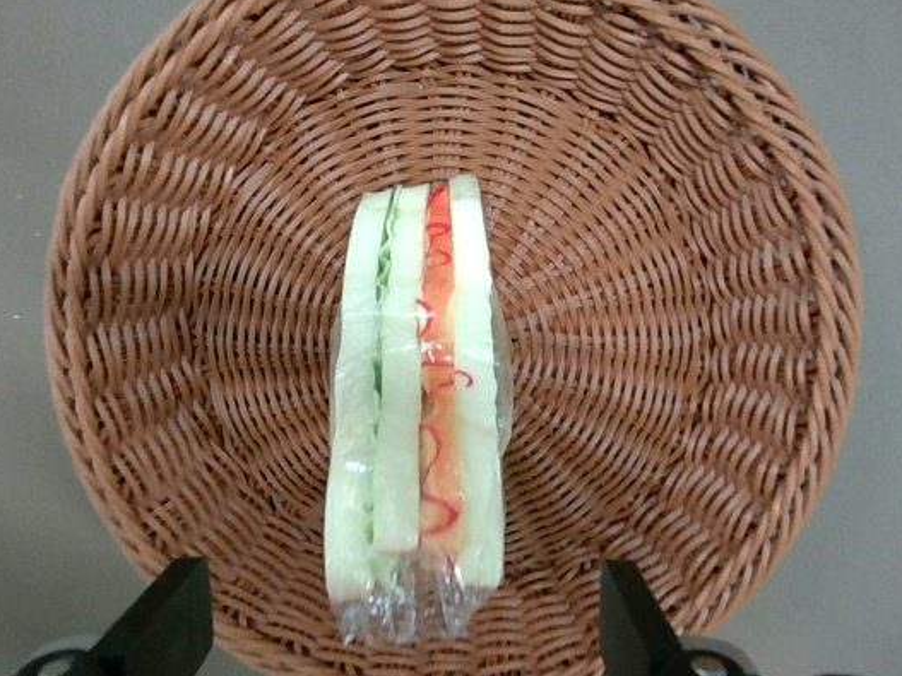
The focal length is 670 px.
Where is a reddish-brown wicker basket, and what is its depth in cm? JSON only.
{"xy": [680, 230], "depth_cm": 26.8}
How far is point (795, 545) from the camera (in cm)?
30.7
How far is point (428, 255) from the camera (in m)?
0.21
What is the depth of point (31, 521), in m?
0.31
